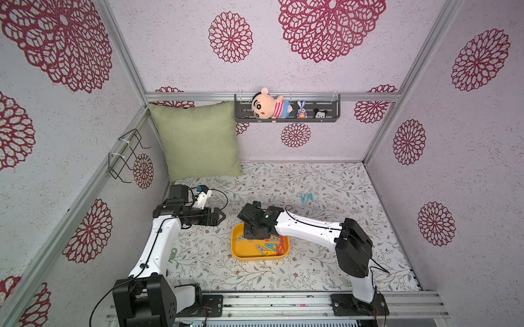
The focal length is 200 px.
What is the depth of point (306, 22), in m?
0.753
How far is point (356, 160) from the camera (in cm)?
127.5
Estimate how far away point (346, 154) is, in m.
1.264
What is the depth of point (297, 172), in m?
1.208
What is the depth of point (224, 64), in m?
0.862
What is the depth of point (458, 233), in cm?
70.6
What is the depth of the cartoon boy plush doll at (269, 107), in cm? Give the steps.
Edges: (252, 97), (286, 117)
Actual size ≈ 17.0 cm
Apparent size = √((286 - 252)² + (117 - 97)²) = 39 px
Distance from the camera = focal length × actual size / apparent size = 200 × 17.0 / 39 = 87.2 cm
